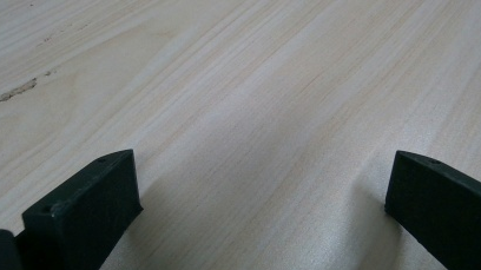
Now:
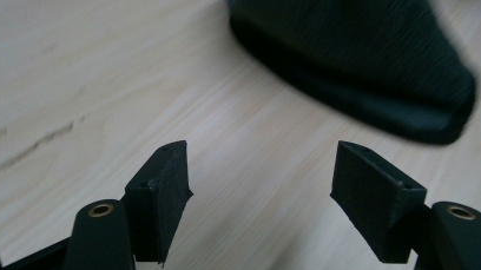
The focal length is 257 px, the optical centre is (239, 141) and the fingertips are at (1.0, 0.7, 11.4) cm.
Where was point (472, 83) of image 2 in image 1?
out of view
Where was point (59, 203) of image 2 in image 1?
[18, 179]
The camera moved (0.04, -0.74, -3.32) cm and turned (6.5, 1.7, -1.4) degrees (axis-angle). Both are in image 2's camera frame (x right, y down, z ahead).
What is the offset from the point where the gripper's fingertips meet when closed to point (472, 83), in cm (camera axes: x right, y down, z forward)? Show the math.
Same point in image 1: out of view, so can't triangulate
Depth by eye ≈ 18.6 cm
Right of the camera ≈ 17.0 cm
Down from the camera ≈ -4.3 cm
From the fingertips = (right, down, depth) - fingertips = (17.0, -4.3, 18.6) - (1.0, 0.7, 11.4) = (16.0, -5.0, 7.2) cm
Between the fingers? no
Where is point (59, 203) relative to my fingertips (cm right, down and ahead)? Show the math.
Same point in image 1: (18, 179)
Lens distortion: small
Corrected for the turn = (18, 179) rotated by (-6.5, -1.7, 1.4) degrees = (-2, 205)
Shift in x = -2 - 59 = -61 px
Pixels from centre = -2 - 239 = -241 px
Depth = (focal length * move right - pixels from centre * move ahead) / shift = (257 * 0.04 - (-241) * (-3.32)) / (-61) = (10.28 - 800.12) / (-61) = -789.84 / (-61) = 12.9 cm
Right of the camera = (x - centre x) * depth / focal length = (59 - 239) * 12.9 / 257 = -9.0 cm
Down from the camera = (y - centre y) * depth / focal length = (203 - 141) * 12.9 / 257 = 3.1 cm
From the fingertips = (right, down, depth) - fingertips = (-9.0, 3.1, 12.9) - (1.0, 0.7, 11.4) = (-10.0, 2.4, 1.5) cm
Between the fingers? no
